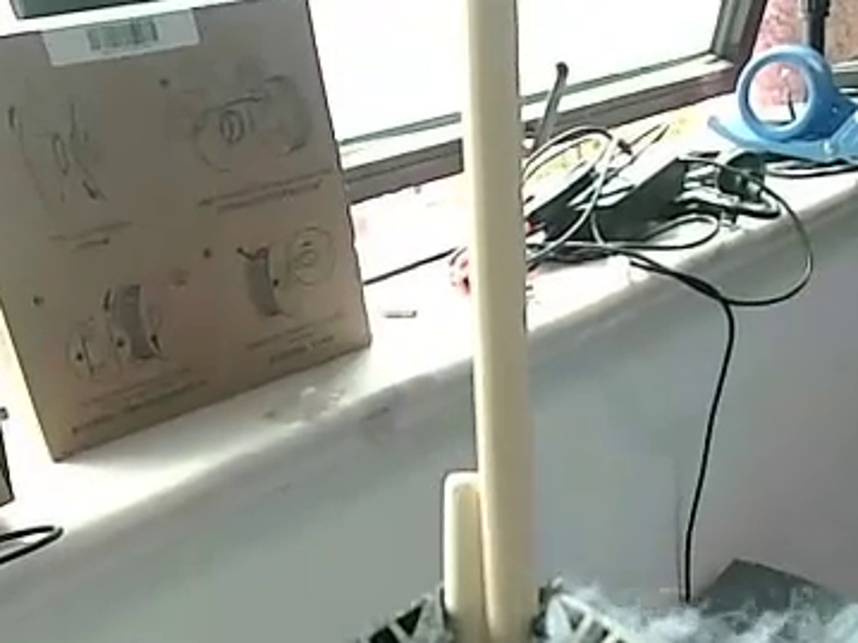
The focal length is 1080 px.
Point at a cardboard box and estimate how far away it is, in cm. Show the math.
Pixel: (142, 204)
Opposite edges: (103, 23), (183, 412)
Size in pixels = √((183 − 103)² + (412 − 23)²) = 397 px
Real size ≈ 17.9 cm
Depth = focal length × real size ÷ size in pixels = 1080 × 17.9 ÷ 397 = 48.7 cm
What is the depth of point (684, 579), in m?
0.798
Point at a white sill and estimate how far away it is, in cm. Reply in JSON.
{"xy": [190, 479], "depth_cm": 47.3}
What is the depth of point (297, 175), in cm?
54.9
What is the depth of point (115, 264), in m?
0.501
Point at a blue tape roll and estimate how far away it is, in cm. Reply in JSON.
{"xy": [804, 103], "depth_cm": 88.0}
